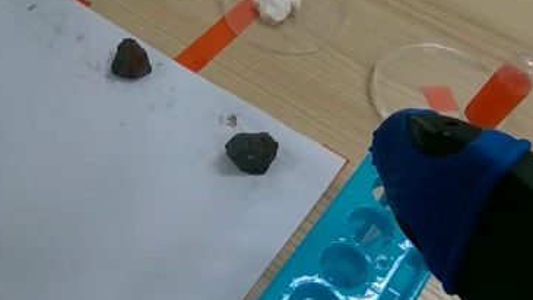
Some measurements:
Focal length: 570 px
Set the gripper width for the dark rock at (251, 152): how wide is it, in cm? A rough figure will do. 3
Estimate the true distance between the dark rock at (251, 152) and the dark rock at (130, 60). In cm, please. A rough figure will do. 10
